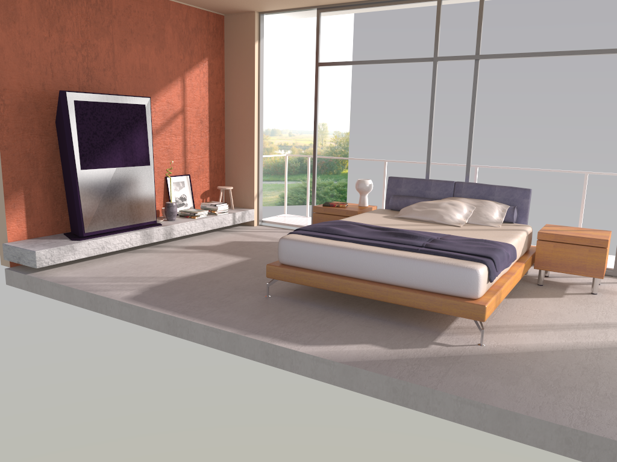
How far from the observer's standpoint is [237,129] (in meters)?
8.18

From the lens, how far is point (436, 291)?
4.10 meters

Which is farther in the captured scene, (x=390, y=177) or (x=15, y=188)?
(x=390, y=177)

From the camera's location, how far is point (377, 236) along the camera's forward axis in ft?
15.7

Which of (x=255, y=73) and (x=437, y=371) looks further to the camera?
(x=255, y=73)

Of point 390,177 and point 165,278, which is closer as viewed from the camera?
point 165,278

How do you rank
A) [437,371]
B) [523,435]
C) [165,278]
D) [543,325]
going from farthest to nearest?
[165,278] > [543,325] > [437,371] > [523,435]

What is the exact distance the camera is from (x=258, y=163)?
818 centimetres

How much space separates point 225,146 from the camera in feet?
27.4

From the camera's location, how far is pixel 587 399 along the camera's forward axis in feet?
10.4

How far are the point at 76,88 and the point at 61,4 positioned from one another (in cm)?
89

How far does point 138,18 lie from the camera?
263 inches

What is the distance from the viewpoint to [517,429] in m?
3.01

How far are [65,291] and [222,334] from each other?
1952 mm

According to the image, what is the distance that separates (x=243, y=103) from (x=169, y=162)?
58.9 inches

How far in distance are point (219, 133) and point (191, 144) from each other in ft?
2.06

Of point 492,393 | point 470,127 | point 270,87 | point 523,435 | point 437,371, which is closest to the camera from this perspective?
point 523,435

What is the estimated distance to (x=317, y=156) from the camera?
852 cm

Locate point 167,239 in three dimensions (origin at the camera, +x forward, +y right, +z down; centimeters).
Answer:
(720, -191, 12)

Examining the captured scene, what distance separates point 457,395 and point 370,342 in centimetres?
88

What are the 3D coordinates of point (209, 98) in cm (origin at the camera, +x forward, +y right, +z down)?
(793, -147, -196)

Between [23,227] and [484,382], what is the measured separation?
16.1 ft

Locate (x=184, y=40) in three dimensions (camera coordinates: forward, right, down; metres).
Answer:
(7.38, -1.71, -2.63)
